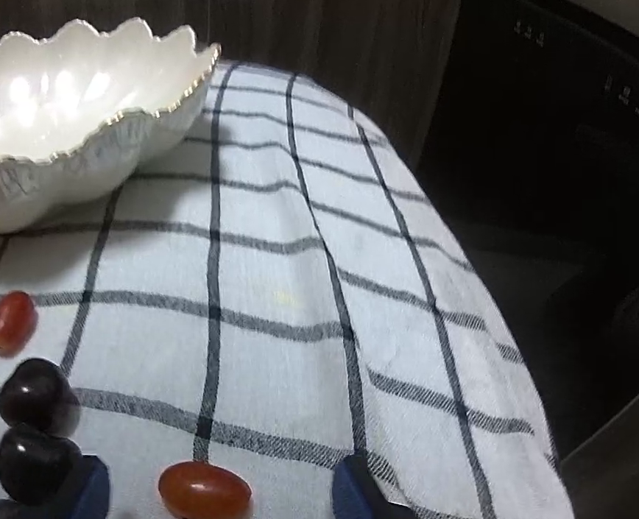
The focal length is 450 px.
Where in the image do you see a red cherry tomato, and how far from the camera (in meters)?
(205, 493), 0.117 meters

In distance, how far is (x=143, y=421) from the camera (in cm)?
14.4

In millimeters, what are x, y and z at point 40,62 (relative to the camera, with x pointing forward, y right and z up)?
(322, -230, 188)

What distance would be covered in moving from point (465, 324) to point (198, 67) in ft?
0.73

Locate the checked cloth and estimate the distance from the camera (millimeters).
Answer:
(288,276), 209 millimeters

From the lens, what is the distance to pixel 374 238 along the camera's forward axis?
0.795ft

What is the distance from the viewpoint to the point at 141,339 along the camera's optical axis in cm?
17.2

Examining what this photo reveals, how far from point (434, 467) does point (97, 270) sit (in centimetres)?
17.1

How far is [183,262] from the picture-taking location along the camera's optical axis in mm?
208

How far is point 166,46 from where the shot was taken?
313 millimetres

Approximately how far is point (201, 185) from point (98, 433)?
16.2 centimetres

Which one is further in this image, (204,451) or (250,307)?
(250,307)

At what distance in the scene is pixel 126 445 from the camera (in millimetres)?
136

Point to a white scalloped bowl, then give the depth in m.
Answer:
(9, 143), 0.276 m

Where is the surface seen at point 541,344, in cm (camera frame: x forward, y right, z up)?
(52.6, 28.8, -9.3)

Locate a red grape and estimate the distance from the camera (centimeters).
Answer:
(10, 320), 15.4 centimeters

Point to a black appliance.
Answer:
(605, 202)

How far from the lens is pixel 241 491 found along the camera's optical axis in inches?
4.78

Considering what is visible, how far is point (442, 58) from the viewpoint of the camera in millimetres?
727

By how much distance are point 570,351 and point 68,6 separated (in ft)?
2.79

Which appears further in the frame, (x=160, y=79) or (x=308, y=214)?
(x=160, y=79)

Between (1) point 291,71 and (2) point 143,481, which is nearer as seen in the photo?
(2) point 143,481
